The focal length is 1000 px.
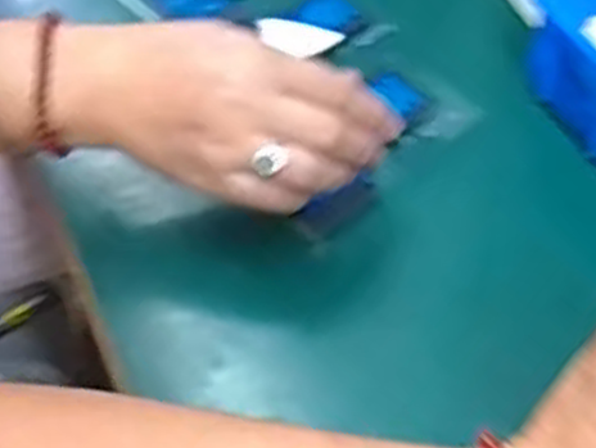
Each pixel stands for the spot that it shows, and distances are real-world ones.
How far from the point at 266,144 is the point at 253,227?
119 mm

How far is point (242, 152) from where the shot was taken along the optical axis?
1.501ft

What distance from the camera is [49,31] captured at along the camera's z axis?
1.571 feet

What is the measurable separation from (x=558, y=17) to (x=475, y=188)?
99mm

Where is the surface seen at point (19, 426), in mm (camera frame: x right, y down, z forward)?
(-92, 68, 339)

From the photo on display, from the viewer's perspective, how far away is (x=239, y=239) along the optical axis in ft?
1.829

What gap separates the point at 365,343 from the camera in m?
0.556

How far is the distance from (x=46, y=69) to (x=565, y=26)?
263 mm

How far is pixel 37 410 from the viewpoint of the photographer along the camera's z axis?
0.347 m

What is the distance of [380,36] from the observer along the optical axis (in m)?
0.595

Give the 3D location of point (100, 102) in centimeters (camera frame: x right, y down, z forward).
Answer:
(-8.7, -5.3, 47.0)

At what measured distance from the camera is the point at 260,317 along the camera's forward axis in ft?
1.823

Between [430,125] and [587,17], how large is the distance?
4.07 inches

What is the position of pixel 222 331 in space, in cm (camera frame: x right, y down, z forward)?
(-4.1, 5.9, 55.2)

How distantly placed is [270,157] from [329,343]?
0.148 meters

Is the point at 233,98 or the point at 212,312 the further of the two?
the point at 212,312

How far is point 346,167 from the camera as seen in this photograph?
0.471 meters

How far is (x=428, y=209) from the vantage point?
0.552 metres

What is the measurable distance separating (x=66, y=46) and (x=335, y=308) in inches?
7.67
